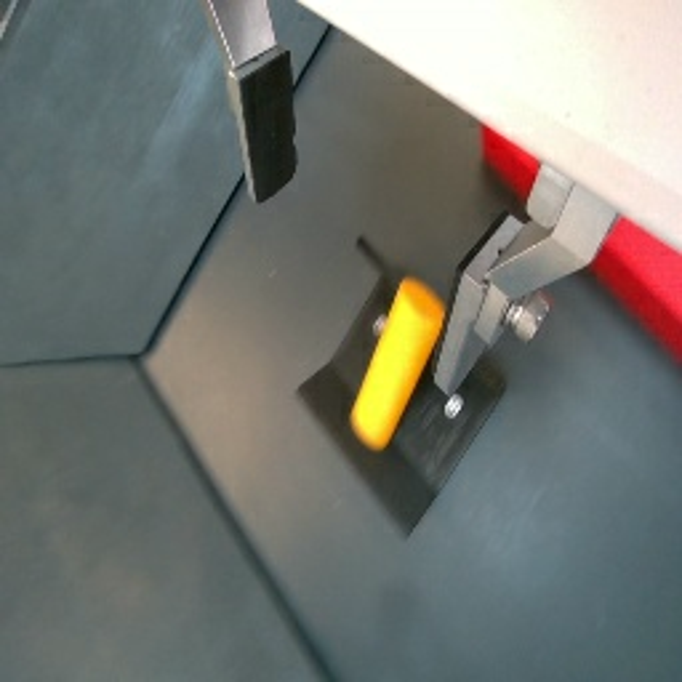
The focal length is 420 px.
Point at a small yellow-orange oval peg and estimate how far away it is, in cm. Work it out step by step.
Position in the image: (411, 331)
Edge pixels: (375, 357), (419, 374)
Span in pixels = sqrt((419 - 375)^2 + (374 - 357)^2) = 47 px
Real span ≈ 3.2 cm
Depth = focal length * real span / span in pixels = 420 * 3.2 / 47 = 28.6 cm
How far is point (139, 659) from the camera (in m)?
0.317
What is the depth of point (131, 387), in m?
0.434
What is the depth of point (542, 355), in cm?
30.5
